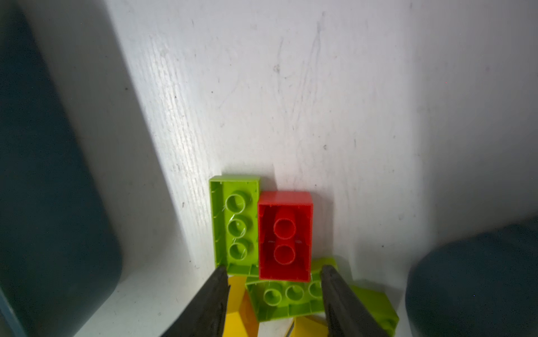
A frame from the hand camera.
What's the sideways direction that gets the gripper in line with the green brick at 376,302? right
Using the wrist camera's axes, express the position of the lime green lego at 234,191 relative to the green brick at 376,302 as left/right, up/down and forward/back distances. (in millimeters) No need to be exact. 95mm to the left; 72mm up; 6mm back
